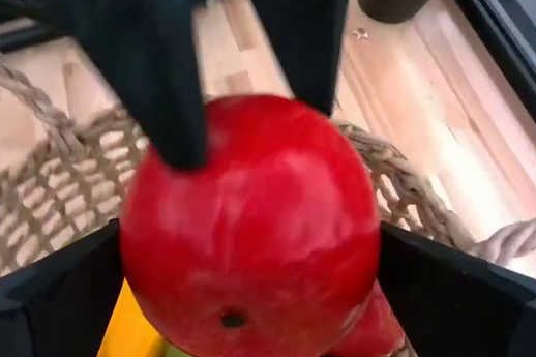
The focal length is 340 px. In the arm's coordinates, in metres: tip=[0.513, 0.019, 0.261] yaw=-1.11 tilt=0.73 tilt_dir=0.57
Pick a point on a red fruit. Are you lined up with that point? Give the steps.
Red fruit: pixel (249, 233)
Spot straight below the gripper: (252, 230)
Offset right in the image ≈ 0.000 m
Offset up in the image ≈ -0.007 m
Image right, in the arm's axes = (cos(yaw), sin(yaw)) = (cos(-1.11), sin(-1.11)) = (0.445, -0.896)
Image up, in the arm's axes = (-sin(yaw), cos(yaw)) = (0.896, 0.445)
Move = offset right × image right + offset up × image up = 0.000 × (0.445, -0.896) + (-0.007) × (0.896, 0.445) = (-0.006, -0.003) m
Target = tip + move = (0.513, 0.019) + (-0.006, -0.003) = (0.507, 0.016) m
Distance to move = √((-0.006)² + (-0.003)²) = 0.007 m
Lined up (within 0.02 m)? 0.007 < 0.02, so yes
